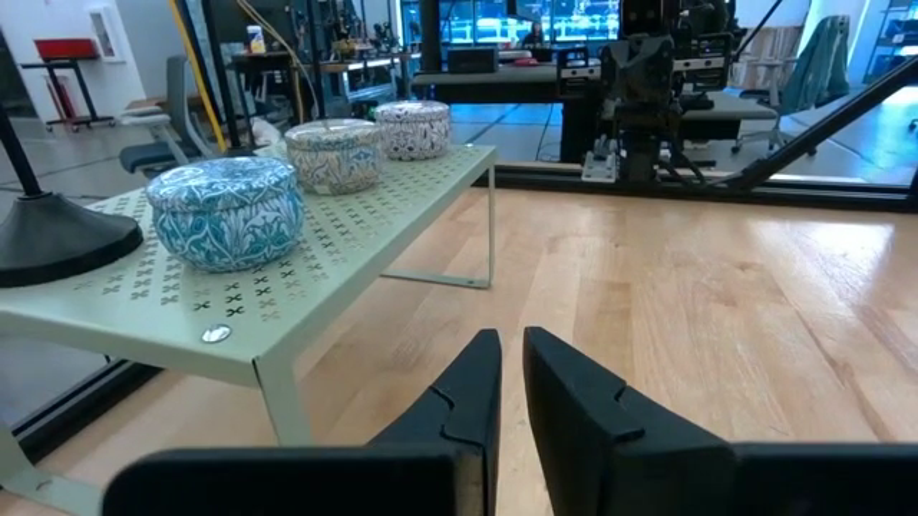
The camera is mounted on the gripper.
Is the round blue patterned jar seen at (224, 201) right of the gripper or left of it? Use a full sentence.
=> To reach the round blue patterned jar seen at (224, 201), the hand has to go left.
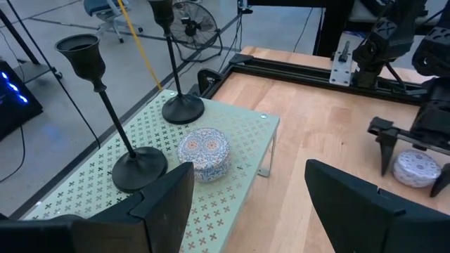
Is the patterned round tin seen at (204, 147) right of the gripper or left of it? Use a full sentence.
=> To reach the patterned round tin seen at (204, 147), the hand has to go left.
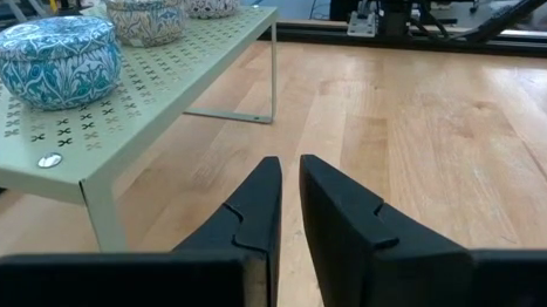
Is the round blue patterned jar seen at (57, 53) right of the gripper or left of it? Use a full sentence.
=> To reach the round blue patterned jar seen at (57, 53), the hand has to go left.
